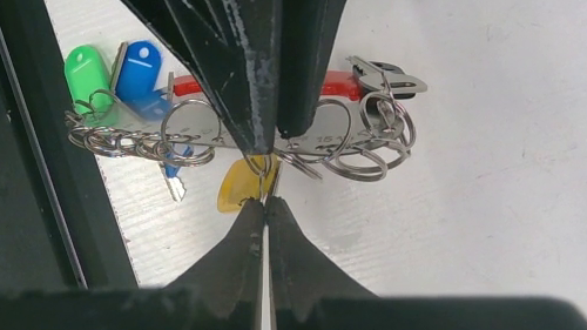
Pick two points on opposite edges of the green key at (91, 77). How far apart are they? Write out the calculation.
True span ≈ 2.3 cm
Endpoints: (68, 85), (108, 73)
Apparent span = √((108 − 68)² + (85 − 73)²) = 42 px
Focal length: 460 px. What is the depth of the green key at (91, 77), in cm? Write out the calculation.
Depth = focal length × true span / apparent span = 460 × 2.3 / 42 = 25.2 cm
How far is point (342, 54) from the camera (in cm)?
24.8
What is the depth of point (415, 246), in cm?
24.9
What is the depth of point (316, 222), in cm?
25.1
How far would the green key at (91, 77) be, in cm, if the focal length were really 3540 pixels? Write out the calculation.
Depth = focal length × true span / apparent span = 3540 × 2.3 / 42 = 193.9 cm
